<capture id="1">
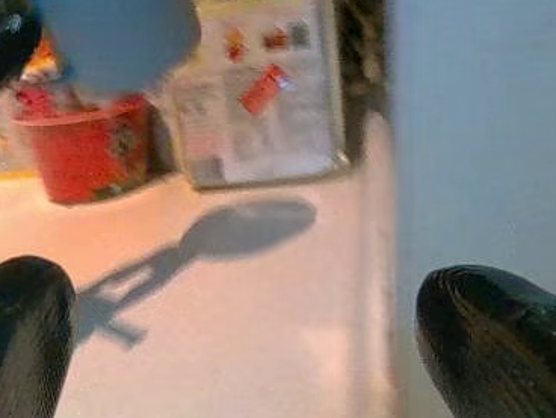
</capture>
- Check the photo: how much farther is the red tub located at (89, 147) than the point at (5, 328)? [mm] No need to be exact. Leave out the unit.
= 440
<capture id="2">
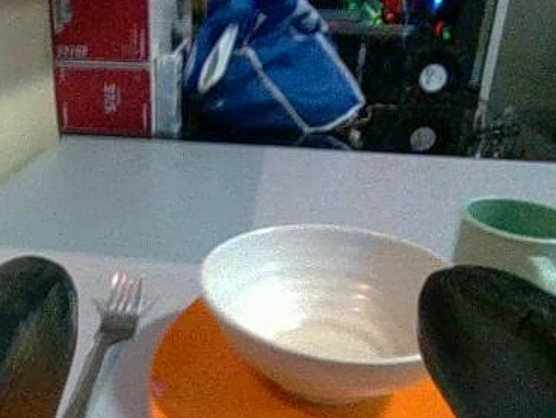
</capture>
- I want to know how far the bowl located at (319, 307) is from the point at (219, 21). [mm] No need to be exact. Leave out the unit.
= 622
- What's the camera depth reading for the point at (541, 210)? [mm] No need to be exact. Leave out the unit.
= 438
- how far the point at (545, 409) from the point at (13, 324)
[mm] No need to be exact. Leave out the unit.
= 64
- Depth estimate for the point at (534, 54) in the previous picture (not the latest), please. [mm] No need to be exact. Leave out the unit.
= 149
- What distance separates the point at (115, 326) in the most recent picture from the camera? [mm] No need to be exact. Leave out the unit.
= 393
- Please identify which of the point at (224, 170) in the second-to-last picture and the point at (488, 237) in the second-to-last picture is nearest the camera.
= point at (488, 237) in the second-to-last picture
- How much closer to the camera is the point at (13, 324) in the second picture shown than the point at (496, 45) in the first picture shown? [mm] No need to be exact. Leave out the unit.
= 79
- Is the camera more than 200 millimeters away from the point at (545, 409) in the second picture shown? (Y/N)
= N
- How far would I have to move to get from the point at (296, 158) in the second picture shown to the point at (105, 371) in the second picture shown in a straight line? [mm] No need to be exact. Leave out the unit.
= 495
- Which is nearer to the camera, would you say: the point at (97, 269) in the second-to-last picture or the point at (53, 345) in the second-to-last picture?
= point at (53, 345) in the second-to-last picture
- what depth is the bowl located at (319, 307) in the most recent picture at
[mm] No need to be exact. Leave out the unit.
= 381
